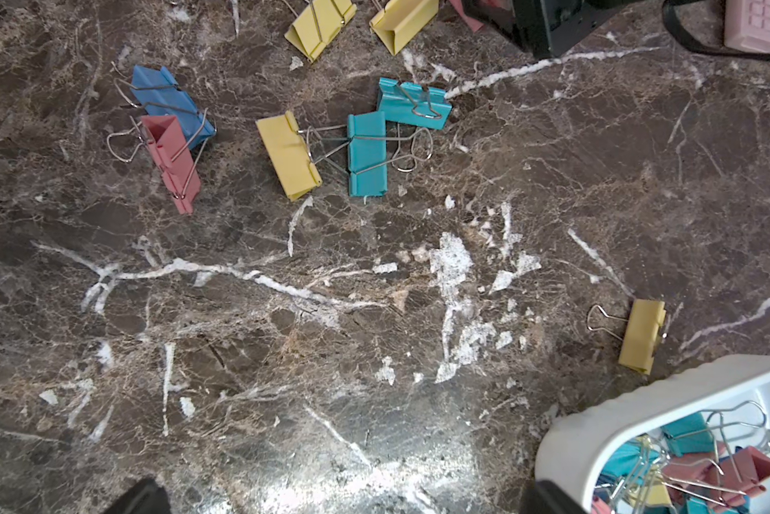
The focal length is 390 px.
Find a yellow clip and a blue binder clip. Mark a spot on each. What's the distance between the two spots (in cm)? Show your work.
Yellow clip: pixel (285, 146), depth ≈ 25.6 cm
Blue binder clip: pixel (417, 105), depth ≈ 26.5 cm
Offset in the image plane ≈ 9.3 cm
Depth offset = 26.5 - 25.6 = 0.9 cm
Total distance = sqrt(offset in the image plane^2 + depth offset^2) = sqrt(9.3^2 + 0.9^2) = 9.3 cm
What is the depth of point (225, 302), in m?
0.263
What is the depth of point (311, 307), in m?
0.272
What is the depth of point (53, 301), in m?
0.246
